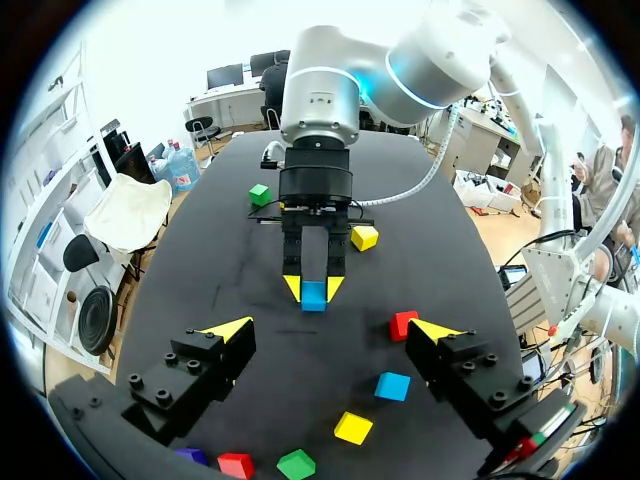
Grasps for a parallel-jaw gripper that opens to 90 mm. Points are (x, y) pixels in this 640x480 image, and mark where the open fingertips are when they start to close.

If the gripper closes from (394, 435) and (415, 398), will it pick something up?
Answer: No

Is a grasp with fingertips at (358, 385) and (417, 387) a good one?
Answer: Yes

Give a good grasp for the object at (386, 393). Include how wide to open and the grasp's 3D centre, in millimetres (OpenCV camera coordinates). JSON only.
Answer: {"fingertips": [[368, 382], [408, 391]], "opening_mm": 54, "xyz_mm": [71, 171, 203]}

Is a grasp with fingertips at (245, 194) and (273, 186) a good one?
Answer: No

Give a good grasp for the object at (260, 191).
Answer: [[246, 202], [275, 194]]

